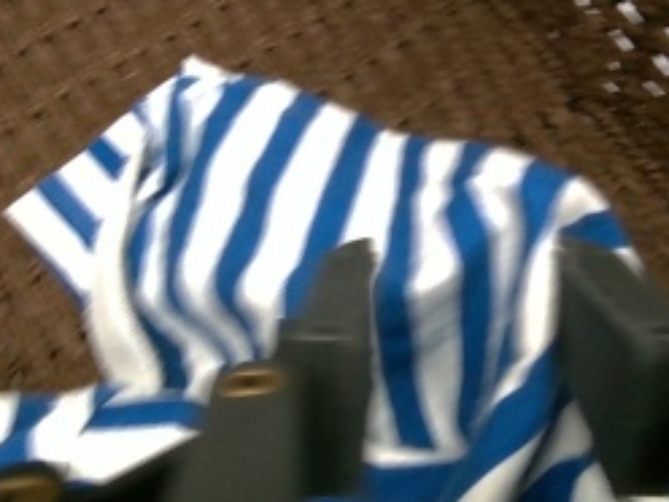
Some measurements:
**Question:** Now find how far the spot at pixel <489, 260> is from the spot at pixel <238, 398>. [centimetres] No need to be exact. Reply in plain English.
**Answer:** About 6 cm, straight-line.

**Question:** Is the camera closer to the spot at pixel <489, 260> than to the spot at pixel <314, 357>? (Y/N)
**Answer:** N

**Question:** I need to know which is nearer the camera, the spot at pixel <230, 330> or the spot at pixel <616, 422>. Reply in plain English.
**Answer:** the spot at pixel <616, 422>

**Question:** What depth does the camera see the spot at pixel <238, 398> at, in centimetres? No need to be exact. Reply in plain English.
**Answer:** Depth: 7 cm.

